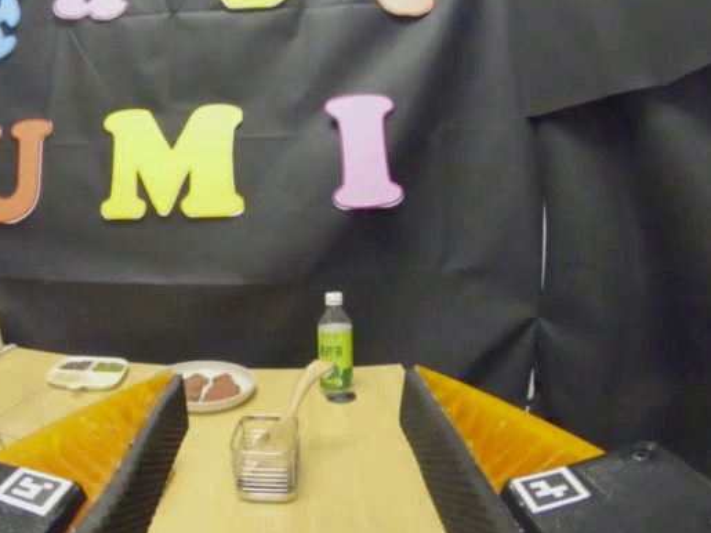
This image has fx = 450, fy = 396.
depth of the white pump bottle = white pump bottle not visible
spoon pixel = (301, 385)
